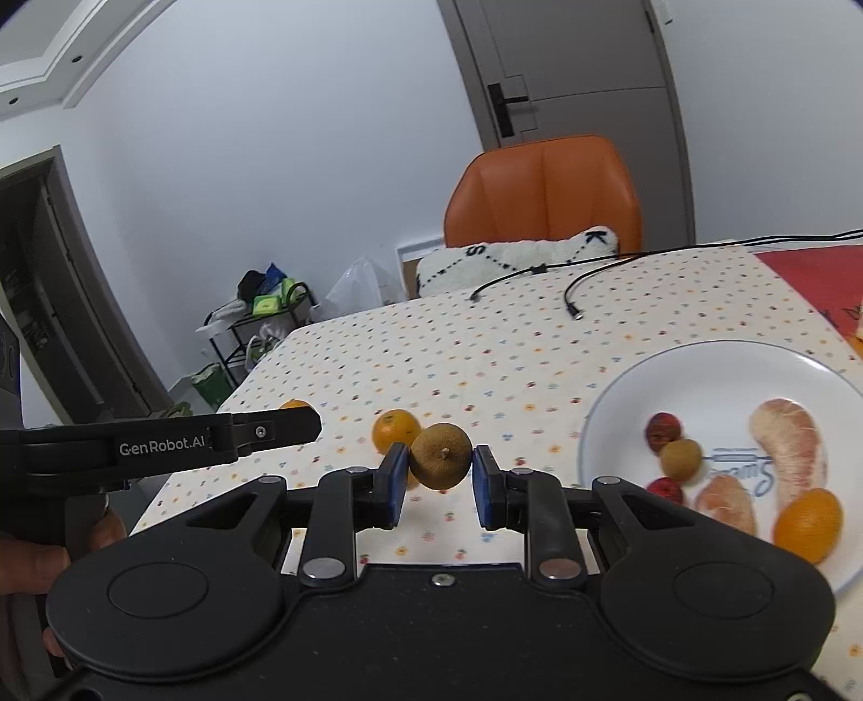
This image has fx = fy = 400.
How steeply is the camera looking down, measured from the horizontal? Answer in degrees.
27
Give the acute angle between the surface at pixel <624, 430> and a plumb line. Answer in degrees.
43
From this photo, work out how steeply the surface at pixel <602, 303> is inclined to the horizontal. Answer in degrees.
0
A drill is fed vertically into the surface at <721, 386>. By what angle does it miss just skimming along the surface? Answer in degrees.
52
